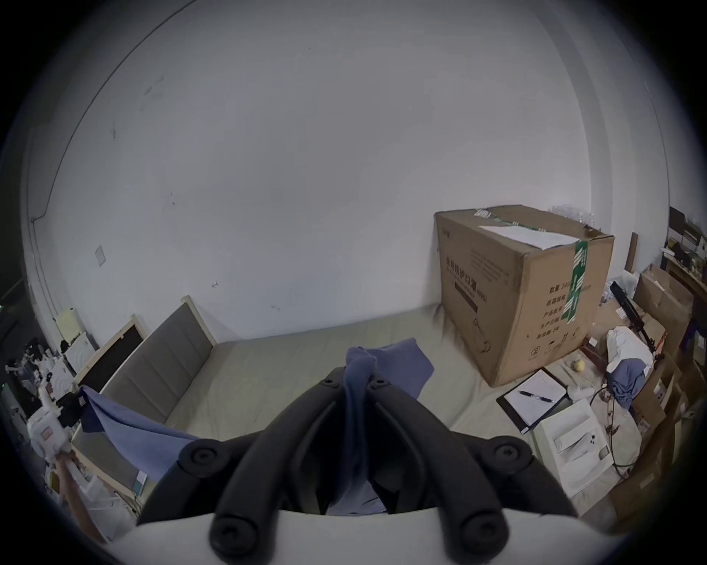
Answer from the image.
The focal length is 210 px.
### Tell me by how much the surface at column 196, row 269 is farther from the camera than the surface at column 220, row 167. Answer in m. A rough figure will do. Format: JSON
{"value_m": 0.22}

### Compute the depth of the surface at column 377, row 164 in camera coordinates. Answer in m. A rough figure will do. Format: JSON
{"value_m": 0.83}

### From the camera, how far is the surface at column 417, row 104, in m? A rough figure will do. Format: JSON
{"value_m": 0.69}

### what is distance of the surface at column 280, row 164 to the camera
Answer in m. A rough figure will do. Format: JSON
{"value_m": 0.82}

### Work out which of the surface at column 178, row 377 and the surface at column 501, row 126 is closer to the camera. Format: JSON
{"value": "surface at column 501, row 126"}

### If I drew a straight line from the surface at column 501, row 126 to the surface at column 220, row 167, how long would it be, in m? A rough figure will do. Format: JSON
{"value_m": 1.43}

